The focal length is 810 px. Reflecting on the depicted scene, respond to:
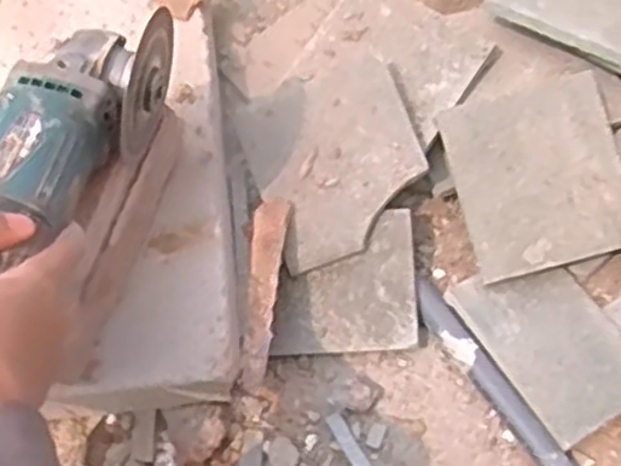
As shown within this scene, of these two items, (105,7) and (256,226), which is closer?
(256,226)

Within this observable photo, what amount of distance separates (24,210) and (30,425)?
0.15m

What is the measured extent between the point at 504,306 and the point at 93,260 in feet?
1.05

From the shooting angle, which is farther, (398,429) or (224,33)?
(224,33)

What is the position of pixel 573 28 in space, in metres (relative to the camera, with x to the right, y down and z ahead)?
(0.224, -0.174, 0.691)

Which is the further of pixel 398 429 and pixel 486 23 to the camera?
pixel 486 23

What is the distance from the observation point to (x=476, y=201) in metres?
0.66

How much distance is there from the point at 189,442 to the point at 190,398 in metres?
0.03

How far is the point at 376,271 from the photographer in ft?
2.15

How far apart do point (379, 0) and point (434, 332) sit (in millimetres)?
300

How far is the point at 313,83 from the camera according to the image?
27.01 inches

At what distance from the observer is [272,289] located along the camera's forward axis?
620 mm

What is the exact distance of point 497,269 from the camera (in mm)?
647

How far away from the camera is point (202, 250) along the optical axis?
606 mm

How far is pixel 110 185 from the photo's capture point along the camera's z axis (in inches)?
21.60

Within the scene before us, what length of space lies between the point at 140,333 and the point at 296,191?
173 mm

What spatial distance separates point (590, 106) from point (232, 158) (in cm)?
30.7

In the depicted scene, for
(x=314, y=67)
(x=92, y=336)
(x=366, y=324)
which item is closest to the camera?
(x=92, y=336)

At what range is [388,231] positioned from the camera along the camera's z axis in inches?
25.96

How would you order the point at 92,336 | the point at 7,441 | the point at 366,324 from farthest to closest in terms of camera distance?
the point at 366,324, the point at 92,336, the point at 7,441

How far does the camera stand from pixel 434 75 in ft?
2.30

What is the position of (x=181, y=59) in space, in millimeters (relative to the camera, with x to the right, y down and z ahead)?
(-104, -140, 668)

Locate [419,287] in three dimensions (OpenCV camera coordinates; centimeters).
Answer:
(9.0, 4.5, 66.3)
